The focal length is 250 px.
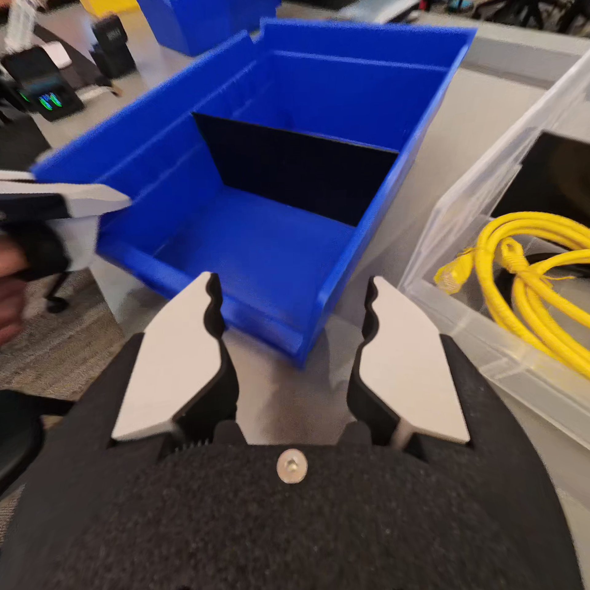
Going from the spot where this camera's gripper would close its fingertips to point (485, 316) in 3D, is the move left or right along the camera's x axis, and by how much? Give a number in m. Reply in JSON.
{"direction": "right", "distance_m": 0.145}

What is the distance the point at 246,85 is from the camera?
0.271 metres

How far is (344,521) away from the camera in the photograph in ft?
0.138

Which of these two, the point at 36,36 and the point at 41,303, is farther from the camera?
the point at 41,303

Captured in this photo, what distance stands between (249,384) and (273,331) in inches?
2.59

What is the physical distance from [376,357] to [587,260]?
0.672 ft

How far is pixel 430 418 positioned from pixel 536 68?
0.563m

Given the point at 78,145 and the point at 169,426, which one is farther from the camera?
the point at 78,145

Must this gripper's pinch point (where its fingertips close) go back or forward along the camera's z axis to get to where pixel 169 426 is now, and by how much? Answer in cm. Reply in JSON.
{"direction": "back", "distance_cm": 8.4}

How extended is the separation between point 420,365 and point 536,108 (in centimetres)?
16.9

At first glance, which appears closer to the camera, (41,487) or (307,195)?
(41,487)

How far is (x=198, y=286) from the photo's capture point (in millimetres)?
110

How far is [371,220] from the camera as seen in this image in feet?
0.403

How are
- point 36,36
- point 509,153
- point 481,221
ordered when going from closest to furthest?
1. point 509,153
2. point 481,221
3. point 36,36

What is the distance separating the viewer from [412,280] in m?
0.150

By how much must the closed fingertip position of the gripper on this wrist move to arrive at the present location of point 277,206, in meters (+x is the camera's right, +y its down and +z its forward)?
(-0.018, -0.085, 0.122)

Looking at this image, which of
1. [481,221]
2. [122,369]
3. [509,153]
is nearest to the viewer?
[122,369]

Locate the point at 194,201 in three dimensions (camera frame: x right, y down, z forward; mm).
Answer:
(-108, -100, 265)

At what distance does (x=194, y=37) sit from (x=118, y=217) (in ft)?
2.038

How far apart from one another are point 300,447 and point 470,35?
309mm

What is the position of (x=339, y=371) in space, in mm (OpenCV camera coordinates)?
(32, 55, 179)

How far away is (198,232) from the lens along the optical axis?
25.8 centimetres

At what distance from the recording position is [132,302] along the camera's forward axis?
226 mm

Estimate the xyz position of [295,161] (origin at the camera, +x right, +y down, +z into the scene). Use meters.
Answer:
(0.000, -0.115, 0.213)

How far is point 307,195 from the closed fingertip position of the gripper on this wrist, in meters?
0.128

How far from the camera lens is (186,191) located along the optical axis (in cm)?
25.4

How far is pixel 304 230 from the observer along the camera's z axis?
0.244 meters
